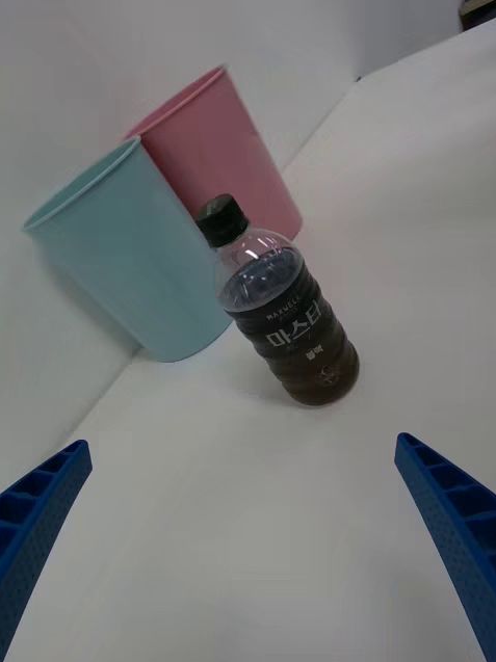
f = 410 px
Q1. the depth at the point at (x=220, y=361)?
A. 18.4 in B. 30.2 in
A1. A.

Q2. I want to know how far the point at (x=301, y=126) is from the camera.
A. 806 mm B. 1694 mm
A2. A.

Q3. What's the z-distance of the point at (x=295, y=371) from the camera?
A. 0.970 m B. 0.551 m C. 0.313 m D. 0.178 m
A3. C.

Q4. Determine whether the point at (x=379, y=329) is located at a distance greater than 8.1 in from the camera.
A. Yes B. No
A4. A.

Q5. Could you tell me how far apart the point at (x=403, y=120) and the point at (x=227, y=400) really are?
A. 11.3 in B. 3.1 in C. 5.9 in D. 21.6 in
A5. D.

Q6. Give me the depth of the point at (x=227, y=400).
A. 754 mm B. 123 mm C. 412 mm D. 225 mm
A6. C.

